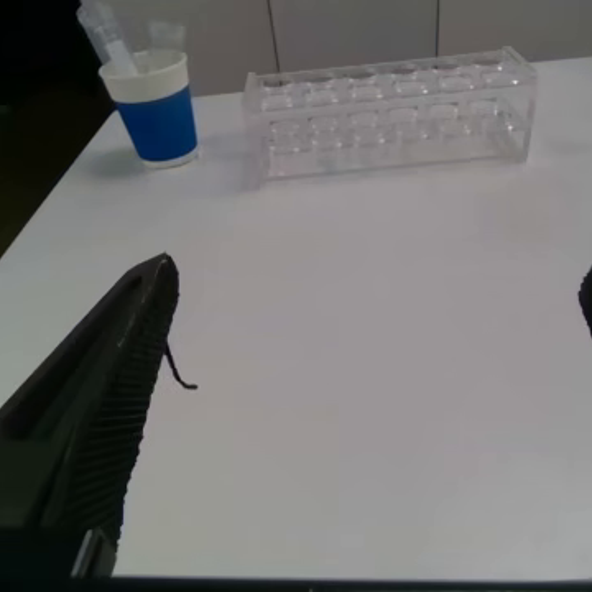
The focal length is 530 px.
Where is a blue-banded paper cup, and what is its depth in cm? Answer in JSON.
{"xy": [150, 96], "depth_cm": 46.1}
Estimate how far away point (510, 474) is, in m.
0.240
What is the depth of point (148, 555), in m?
0.227
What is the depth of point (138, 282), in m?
0.105
